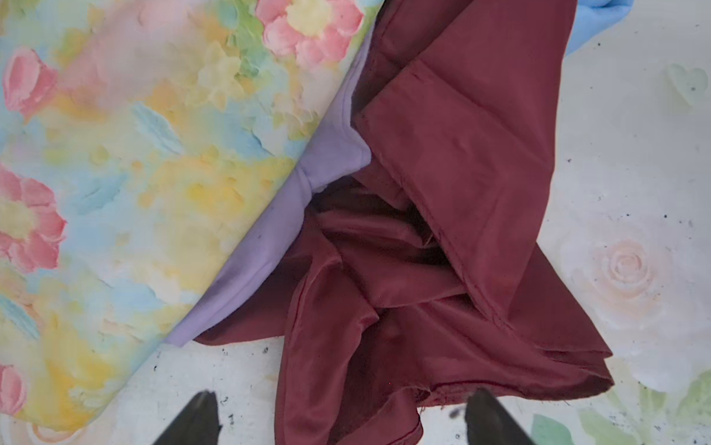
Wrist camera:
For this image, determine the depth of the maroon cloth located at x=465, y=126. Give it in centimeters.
approx. 20.3 centimeters
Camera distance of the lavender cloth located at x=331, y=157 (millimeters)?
approx. 213 millimeters
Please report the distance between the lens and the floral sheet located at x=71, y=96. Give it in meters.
approx. 0.157 meters
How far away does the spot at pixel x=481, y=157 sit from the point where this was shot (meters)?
approx. 0.206 meters
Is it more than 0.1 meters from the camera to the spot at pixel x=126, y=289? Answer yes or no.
yes
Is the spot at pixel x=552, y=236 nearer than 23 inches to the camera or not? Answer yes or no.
yes
